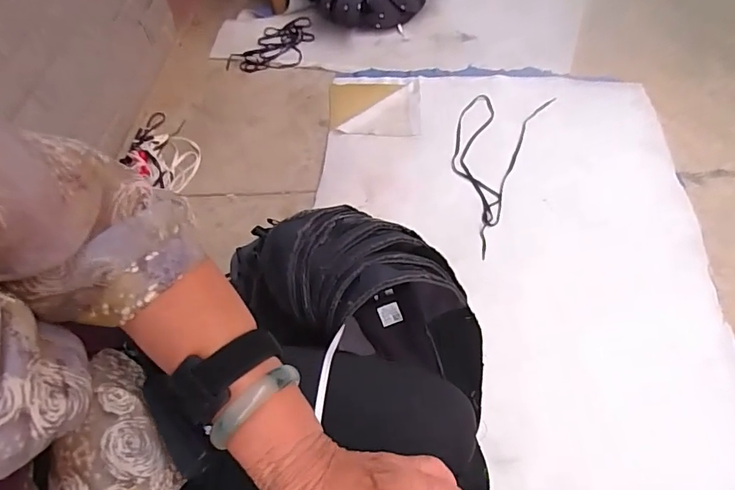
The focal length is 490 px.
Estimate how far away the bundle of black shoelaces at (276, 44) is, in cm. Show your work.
Edges: (228, 64), (314, 34)
True size ~ 26.1 cm
Apparent size = sqrt((314 - 228)**2 + (64 - 34)**2) = 91 px
Distance from the camera = focal length * true size / apparent size = 490 * 26.1 / 91 = 140.5 cm
